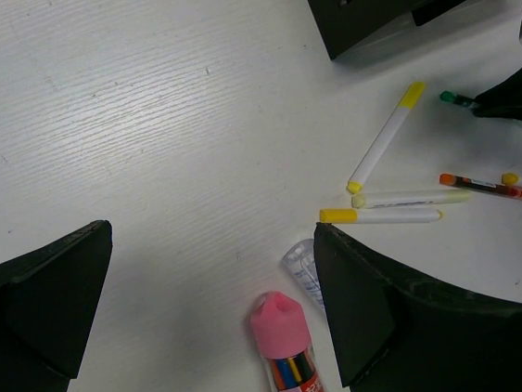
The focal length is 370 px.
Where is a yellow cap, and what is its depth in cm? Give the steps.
Location: (338, 217)
Edge pixels: (319, 216), (357, 216)
Apparent span = 357 - 319 = 38 px
Physical span ≈ 3.4 cm
Depth = focal length * physical span / apparent span = 370 * 3.4 / 38 = 33.1 cm
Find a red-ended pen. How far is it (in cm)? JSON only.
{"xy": [446, 178], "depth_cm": 34.5}
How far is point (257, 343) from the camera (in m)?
0.279
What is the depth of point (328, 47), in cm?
31.5
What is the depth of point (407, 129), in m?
0.339
